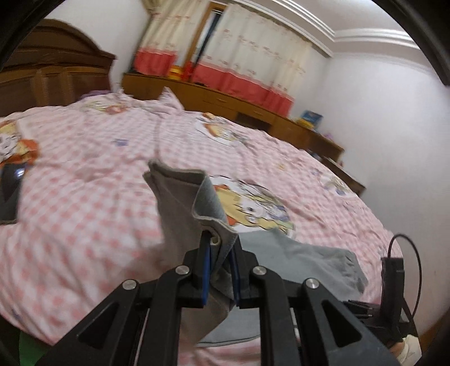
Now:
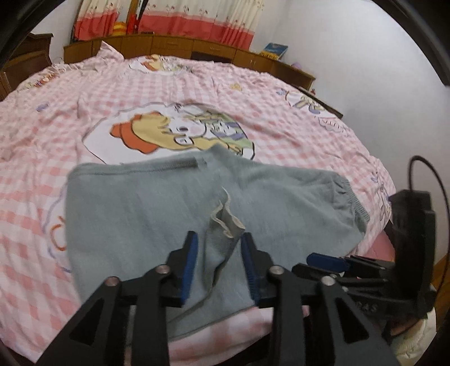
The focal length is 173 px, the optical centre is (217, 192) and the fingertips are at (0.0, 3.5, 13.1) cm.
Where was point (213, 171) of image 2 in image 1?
[273, 246]
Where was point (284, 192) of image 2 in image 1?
[311, 263]
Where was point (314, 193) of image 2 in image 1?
[330, 265]
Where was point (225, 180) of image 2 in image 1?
[279, 252]
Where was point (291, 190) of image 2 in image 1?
[315, 261]
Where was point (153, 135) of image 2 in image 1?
[230, 210]
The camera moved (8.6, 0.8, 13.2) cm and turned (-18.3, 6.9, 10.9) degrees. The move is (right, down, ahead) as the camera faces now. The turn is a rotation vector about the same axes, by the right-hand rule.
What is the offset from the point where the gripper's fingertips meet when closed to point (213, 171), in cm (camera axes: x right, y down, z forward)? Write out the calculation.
In image 1: (273, 246)
Lens distortion: too large to triangulate
Estimated depth ≈ 22.1 cm
Right of the camera = (x - centre x) · depth / focal length = (213 - 217) · 22.1 / 173 = -0.5 cm
Down from the camera = (y - centre y) · depth / focal length = (171 - 192) · 22.1 / 173 = -2.7 cm
From the fingertips = (right, down, depth) - fingertips = (-0.5, -2.7, 22.1) - (0.0, 3.5, 13.1) = (-0.5, -6.2, 9.0) cm
Between the fingers? no
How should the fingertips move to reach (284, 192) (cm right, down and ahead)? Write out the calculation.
In image 1: (311, 263)
Lens distortion: too large to triangulate
Estimated depth ≈ 23.4 cm
Right of the camera ≈ 9.6 cm
Down from the camera ≈ 0.0 cm
From the fingertips = (right, down, depth) - fingertips = (9.6, 0.0, 23.4) - (0.0, 3.5, 13.1) = (9.6, -3.5, 10.3) cm
Between the fingers? no
